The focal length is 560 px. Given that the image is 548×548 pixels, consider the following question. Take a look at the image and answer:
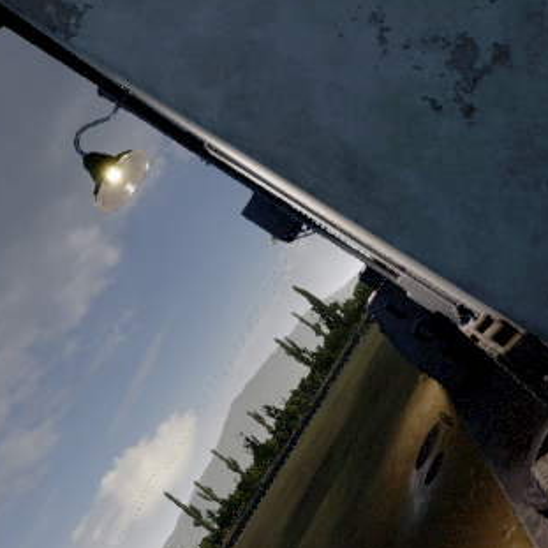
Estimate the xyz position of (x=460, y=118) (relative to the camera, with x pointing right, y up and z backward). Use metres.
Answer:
(0.68, 0.57, -1.98)

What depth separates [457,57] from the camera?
1.98 metres

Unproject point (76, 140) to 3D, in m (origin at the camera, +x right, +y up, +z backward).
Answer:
(-1.25, 0.87, -3.53)

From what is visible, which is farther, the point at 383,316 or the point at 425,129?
the point at 383,316

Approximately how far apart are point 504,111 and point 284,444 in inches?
1910

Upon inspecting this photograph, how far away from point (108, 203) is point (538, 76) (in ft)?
8.51

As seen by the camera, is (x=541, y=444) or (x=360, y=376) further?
(x=360, y=376)

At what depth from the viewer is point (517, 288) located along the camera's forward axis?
1.97 m

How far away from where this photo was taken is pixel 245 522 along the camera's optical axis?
36149 millimetres

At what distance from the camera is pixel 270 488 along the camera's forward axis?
109 feet

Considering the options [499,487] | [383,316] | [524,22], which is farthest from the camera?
[383,316]

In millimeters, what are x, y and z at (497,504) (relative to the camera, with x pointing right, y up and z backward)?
(1803, -1809, -4742)

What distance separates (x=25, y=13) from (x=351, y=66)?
139cm

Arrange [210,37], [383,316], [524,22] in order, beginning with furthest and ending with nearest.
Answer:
[383,316] > [210,37] > [524,22]

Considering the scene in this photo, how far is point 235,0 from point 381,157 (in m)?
0.86

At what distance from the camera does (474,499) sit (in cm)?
525

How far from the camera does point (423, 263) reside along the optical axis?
202 centimetres

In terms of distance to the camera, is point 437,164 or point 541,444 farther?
point 541,444

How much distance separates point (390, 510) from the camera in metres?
8.02

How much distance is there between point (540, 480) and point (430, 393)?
685 cm

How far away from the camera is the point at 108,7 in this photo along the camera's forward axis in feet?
7.25

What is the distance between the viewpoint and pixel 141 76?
219 cm

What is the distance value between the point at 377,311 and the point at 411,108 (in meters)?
5.57
